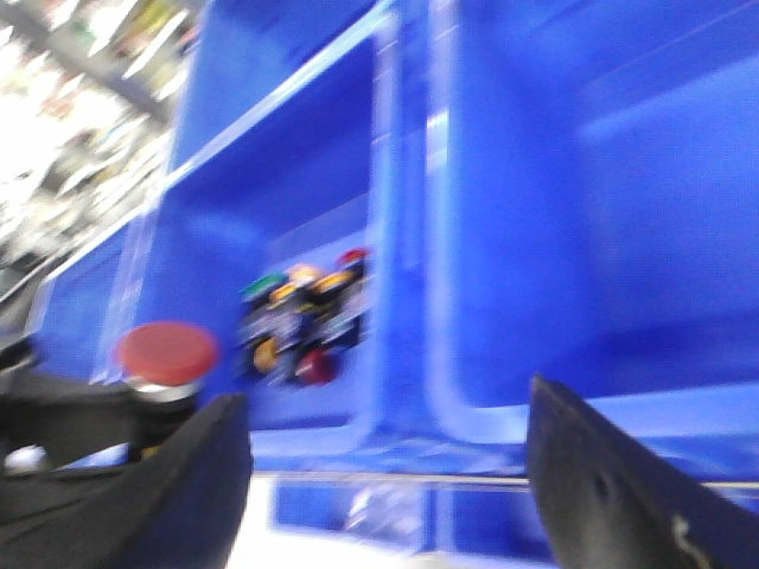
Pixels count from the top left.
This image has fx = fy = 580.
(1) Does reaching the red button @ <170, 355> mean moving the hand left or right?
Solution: left
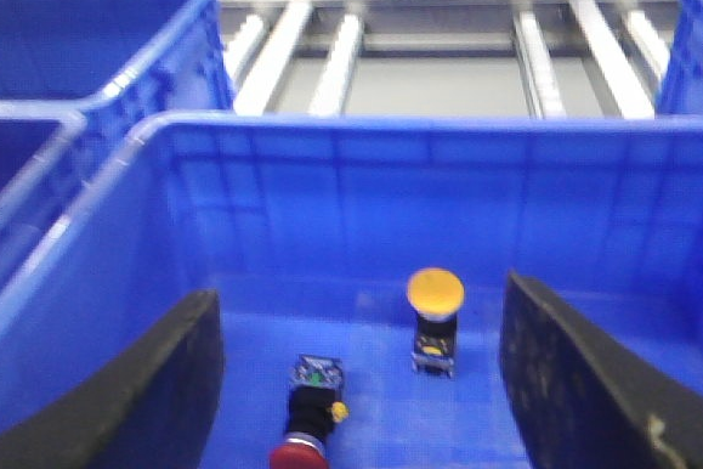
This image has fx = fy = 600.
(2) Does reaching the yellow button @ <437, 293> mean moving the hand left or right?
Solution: right
